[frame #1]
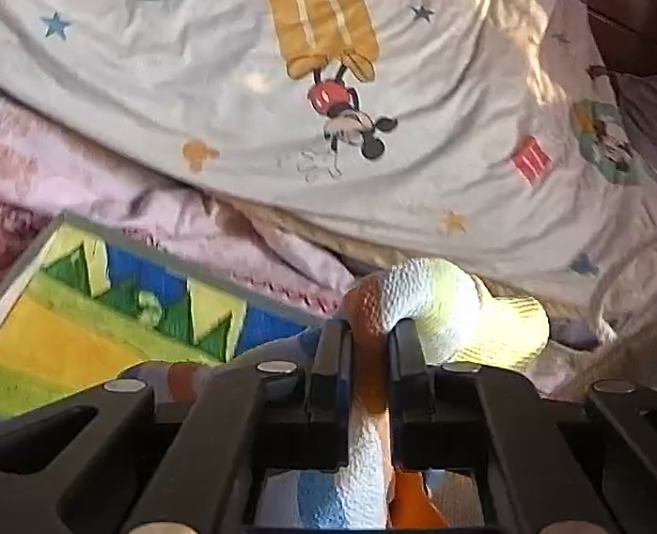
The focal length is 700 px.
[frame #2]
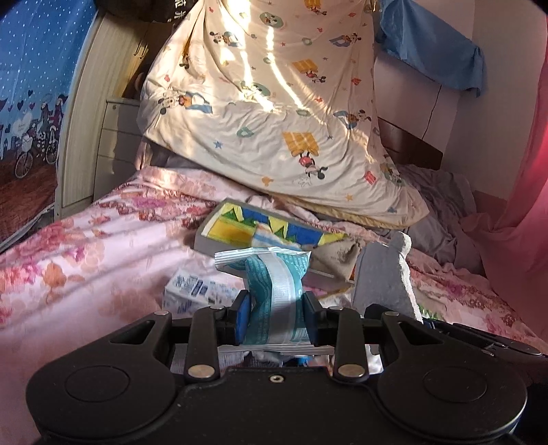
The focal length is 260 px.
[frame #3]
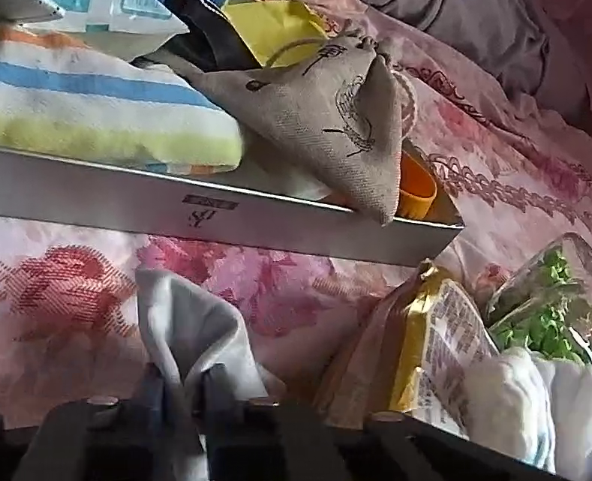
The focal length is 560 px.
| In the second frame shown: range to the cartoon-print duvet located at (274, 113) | 805 mm |
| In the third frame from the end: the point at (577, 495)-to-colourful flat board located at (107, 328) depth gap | 459 mm |
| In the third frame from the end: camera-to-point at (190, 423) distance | 88 mm |
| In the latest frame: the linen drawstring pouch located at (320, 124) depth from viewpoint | 253 mm |
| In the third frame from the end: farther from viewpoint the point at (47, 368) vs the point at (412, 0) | The point at (412, 0) |
